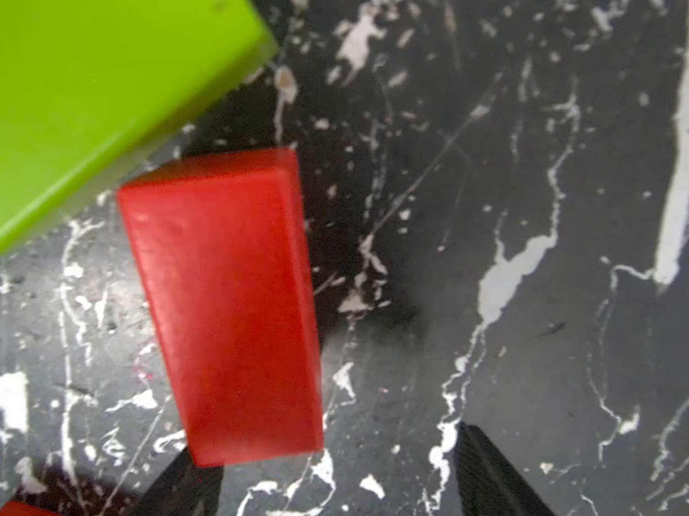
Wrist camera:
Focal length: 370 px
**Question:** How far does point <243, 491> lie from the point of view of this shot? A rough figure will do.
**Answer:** 125 millimeters.

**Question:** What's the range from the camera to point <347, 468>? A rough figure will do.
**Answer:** 125 millimeters.

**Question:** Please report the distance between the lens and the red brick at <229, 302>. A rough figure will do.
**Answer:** 65 millimeters.

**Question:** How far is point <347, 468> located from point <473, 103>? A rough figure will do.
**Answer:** 109 millimeters.

